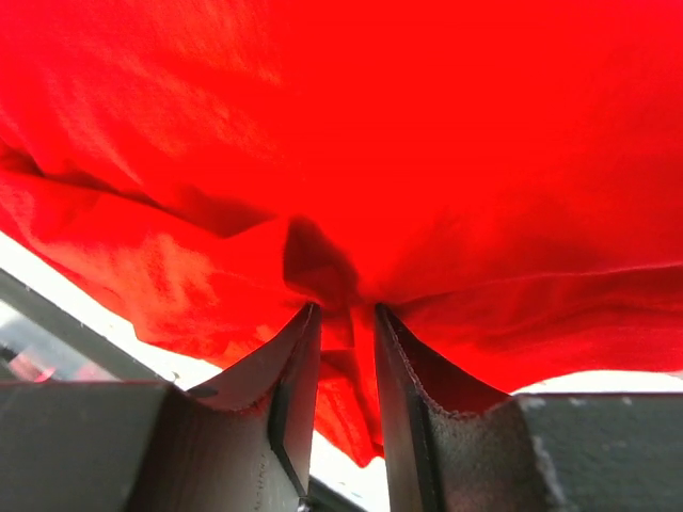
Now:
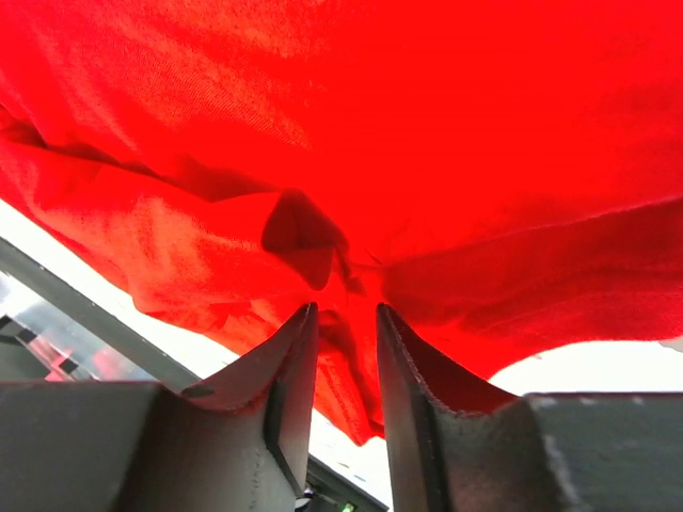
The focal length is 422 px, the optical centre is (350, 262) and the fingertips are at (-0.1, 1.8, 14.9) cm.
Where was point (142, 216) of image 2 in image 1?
[152, 251]
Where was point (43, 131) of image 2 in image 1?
[39, 160]
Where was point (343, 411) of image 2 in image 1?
[346, 434]
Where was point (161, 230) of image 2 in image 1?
[173, 265]
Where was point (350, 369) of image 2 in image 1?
[354, 394]
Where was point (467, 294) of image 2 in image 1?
[477, 324]
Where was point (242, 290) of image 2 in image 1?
[250, 318]
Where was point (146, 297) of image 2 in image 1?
[153, 328]
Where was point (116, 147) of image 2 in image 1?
[117, 176]
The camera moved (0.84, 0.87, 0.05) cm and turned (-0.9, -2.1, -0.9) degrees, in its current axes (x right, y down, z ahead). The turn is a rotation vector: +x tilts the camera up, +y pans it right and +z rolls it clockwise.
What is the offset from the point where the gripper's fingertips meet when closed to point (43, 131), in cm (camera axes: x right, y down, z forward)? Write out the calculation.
Match in image 1: (39, 160)
Lens distortion: small
With the camera's turn undone = (39, 160) rotated by (0.9, 2.1, 0.9) degrees = (63, 151)
Disparity in x = 63 - 43 = 20 px
Pixels from centre = 63 - 350 = -287 px
Depth = (focal length * move right - pixels from centre * move ahead) / disparity = (422 * 0.84 - (-287) * 0.05) / 20 = (354.48 - (-14.35)) / 20 = 368.83 / 20 = 18.4 cm
Right of the camera: about -13.6 cm
Down from the camera: about -5.8 cm
From the fingertips = (right, down, depth) - fingertips = (-13.6, -5.8, 18.4) - (-0.1, 1.8, 14.9) = (-13.5, -7.6, 3.5) cm
Would the fingertips close on that exact spot? no
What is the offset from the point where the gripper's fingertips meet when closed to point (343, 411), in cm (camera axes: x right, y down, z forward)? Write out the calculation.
Match in image 1: (346, 434)
Lens distortion: small
With the camera's turn undone = (346, 434) rotated by (0.9, 2.1, 0.9) degrees = (359, 426)
Disparity in x = 359 - 343 = 16 px
Pixels from centre = 359 - 350 = 9 px
Depth = (focal length * move right - pixels from centre * move ahead) / disparity = (422 * 0.84 - 9 * 0.05) / 16 = (354.48 - 0.45) / 16 = 354.03 / 16 = 22.1 cm
Right of the camera = (x - centre x) * depth / focal length = (343 - 350) * 22.1 / 422 = -0.4 cm
Down from the camera = (y - centre y) * depth / focal length = (411 - 262) * 22.1 / 422 = 7.8 cm
From the fingertips = (right, down, depth) - fingertips = (-0.4, 7.8, 22.1) - (-0.1, 1.8, 14.9) = (-0.3, 6.0, 7.2) cm
Would the fingertips close on that exact spot? no
